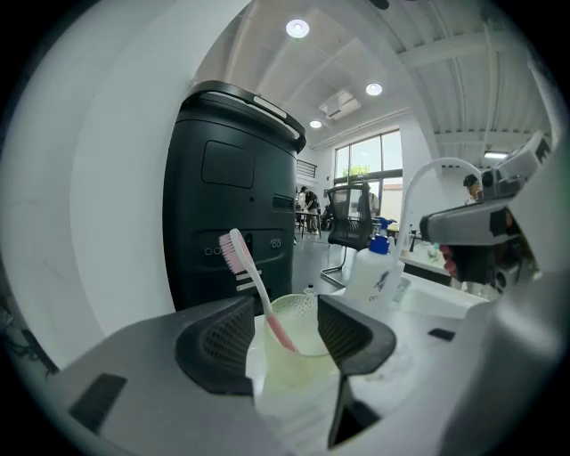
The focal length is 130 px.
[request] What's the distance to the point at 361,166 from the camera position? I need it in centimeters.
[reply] Its depth is about 501.1 centimeters.
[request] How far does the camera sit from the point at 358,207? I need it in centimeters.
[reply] It's 116.3 centimeters away.
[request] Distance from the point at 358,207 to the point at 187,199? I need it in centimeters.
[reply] Close to 127.7 centimeters.
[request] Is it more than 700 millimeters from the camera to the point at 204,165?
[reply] No.
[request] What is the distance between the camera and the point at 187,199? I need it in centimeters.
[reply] 30.2 centimeters or so.
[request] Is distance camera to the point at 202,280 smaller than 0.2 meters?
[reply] No.
